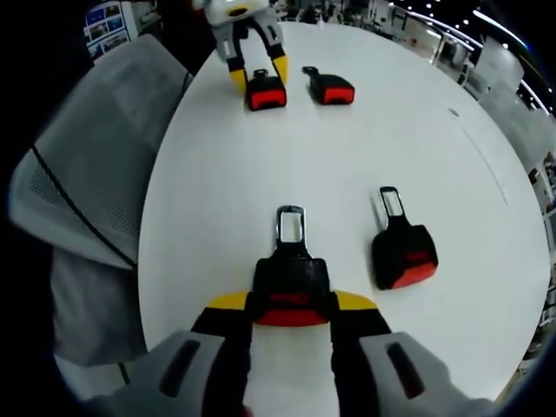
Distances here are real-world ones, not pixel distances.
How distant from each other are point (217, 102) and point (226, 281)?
25.5 centimetres

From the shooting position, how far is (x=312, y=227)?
14.9 centimetres

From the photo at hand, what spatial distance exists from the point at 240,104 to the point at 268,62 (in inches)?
7.68

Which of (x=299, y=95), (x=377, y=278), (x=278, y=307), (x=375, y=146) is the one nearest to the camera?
(x=278, y=307)

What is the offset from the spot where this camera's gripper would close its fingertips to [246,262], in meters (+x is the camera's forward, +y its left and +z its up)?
(0.013, 0.033, 0.022)

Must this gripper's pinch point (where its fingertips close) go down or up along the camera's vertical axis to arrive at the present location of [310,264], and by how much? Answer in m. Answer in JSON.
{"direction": "up", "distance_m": 0.027}

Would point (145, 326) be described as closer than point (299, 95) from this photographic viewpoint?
Yes

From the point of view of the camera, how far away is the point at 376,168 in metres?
0.17

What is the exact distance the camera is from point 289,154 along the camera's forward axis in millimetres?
182

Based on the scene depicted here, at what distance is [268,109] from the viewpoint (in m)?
0.22

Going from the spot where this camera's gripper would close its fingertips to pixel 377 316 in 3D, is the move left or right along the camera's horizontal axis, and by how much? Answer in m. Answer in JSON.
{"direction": "right", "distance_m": 0.041}

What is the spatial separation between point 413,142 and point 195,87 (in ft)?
1.32

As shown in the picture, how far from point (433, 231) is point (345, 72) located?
1.112 feet

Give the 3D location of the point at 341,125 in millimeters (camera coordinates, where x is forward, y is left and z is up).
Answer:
(201, -72, 107)

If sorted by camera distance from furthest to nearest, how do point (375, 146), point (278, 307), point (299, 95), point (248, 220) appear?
point (299, 95)
point (375, 146)
point (248, 220)
point (278, 307)

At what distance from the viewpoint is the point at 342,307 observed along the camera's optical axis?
83 mm

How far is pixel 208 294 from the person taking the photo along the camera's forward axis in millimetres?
128

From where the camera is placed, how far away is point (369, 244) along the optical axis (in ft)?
0.46

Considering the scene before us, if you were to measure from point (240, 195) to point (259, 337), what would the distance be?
0.398 ft

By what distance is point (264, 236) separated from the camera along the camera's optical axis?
0.483 ft

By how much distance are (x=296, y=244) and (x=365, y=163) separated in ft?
0.37

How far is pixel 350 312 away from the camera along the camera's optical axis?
7.7 cm

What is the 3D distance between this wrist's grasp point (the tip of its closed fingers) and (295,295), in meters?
0.03

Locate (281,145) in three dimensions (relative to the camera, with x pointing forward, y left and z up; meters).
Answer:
(0.188, 0.002, 0.072)

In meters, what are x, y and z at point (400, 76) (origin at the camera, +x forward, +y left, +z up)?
(0.303, -0.299, 0.349)

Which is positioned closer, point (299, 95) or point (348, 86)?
point (348, 86)

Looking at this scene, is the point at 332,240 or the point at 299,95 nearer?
the point at 332,240
